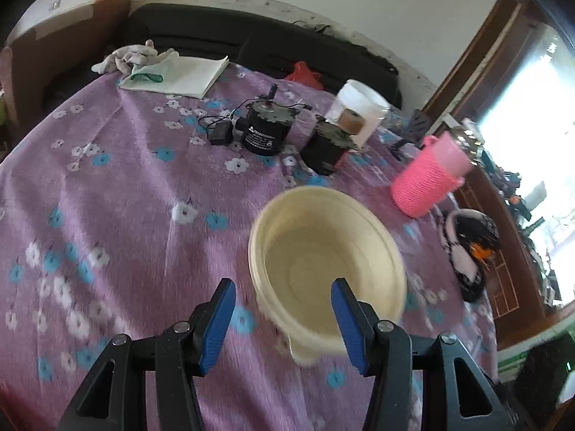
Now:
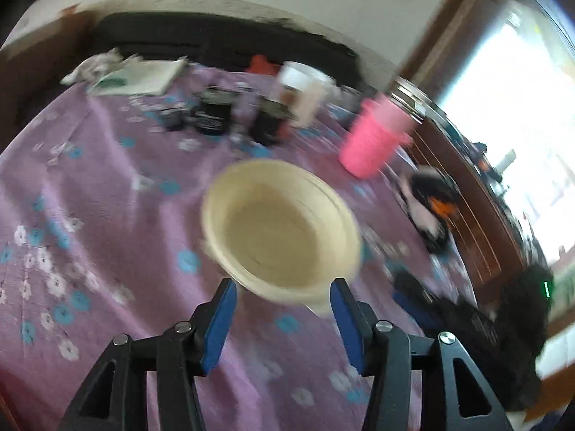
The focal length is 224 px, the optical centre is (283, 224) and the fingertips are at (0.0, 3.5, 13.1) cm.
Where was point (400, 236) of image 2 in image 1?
[441, 282]
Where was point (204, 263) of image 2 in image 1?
[258, 322]
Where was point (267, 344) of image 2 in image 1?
[316, 400]
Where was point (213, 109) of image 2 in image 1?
[266, 126]
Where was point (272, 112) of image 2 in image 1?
[332, 138]
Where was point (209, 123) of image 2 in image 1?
[259, 141]
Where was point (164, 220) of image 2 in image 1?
[209, 263]
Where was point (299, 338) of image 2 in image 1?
[345, 393]
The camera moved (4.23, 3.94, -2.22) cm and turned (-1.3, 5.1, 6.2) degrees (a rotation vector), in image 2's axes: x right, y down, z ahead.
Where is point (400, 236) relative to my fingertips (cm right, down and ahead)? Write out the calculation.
Match in image 1: (441, 282)
Lens distortion: too large to triangulate
Depth ≈ 32.2 cm
Right of the camera ≈ 18.6 cm
Down from the camera ≈ 2.0 cm
Offset = (right, down, depth) - fingertips = (18.6, 2.0, 32.2) - (0.0, 3.5, 13.1) = (18.6, -1.5, 19.1) cm
Between the fingers? no
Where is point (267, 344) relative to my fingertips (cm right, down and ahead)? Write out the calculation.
Match in image 1: (316, 400)
Lens distortion: too large to triangulate
Depth ≈ 17.1 cm
Right of the camera ≈ -1.4 cm
Down from the camera ≈ 10.2 cm
Offset = (right, down, depth) - fingertips = (-1.4, 10.2, 17.1) - (0.0, 3.5, 13.1) = (-1.4, 6.7, 4.0) cm
Between the fingers? no
